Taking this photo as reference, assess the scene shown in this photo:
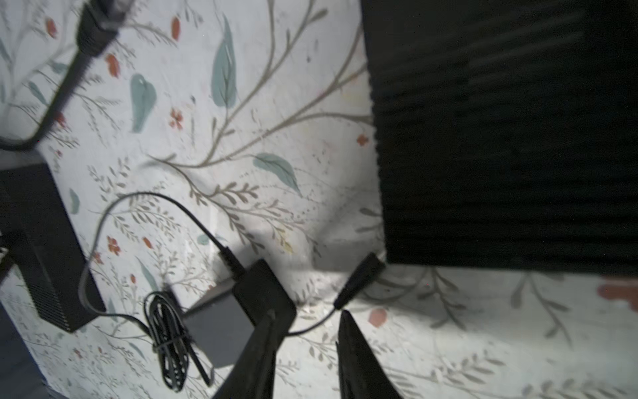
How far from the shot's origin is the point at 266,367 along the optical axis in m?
0.07

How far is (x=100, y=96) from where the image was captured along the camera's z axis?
13.5 cm

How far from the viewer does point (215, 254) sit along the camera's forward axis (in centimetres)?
13.4

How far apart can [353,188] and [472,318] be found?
6.5 cm

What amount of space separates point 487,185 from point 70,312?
0.31 meters

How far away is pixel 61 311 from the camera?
19.4cm

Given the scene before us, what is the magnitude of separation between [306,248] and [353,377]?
0.05 metres

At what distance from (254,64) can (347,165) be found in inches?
2.12

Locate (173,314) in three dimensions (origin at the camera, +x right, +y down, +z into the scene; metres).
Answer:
(-0.092, 0.077, 0.153)

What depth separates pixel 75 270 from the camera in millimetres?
201

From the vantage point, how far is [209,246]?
0.441 feet

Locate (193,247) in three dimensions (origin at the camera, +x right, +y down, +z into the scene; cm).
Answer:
(-7.1, 3.1, 14.0)

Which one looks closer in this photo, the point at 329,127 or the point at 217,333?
the point at 329,127

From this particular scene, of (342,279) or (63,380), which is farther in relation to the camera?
(63,380)

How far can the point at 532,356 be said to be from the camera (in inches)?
3.18

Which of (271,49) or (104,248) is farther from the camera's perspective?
(104,248)

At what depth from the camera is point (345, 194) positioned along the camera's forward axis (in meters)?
0.09
